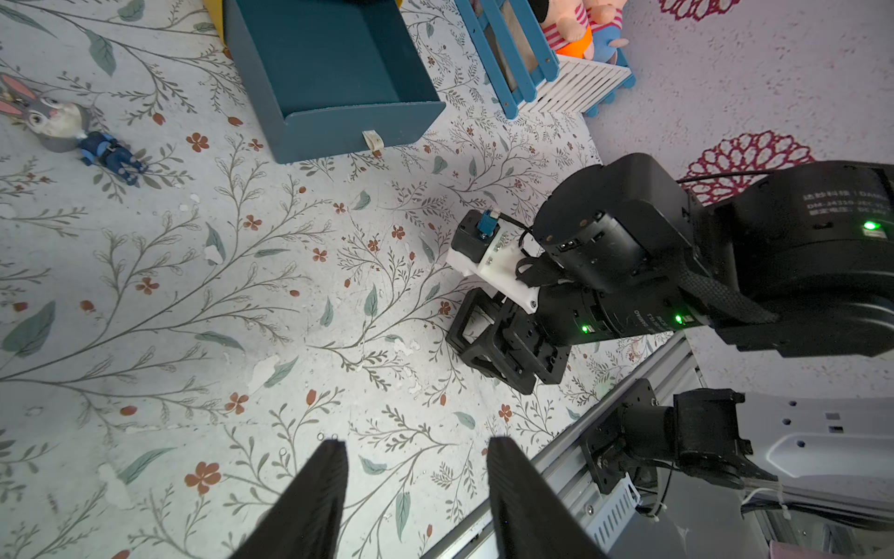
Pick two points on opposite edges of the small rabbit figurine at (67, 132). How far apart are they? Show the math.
Real span ≈ 3.3 cm
Edges: (59, 152), (79, 105)
Apparent span = √((79 - 59)² + (152 - 105)²) = 51 px
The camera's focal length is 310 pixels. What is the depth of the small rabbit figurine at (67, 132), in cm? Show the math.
Depth = focal length · real span / apparent span = 310 · 3.3 / 51 = 20.1 cm
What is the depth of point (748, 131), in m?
0.527
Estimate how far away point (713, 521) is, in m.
0.505
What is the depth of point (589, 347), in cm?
47.7
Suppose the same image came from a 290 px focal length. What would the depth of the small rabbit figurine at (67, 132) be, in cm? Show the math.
Depth = focal length · real span / apparent span = 290 · 3.3 / 51 = 18.8 cm
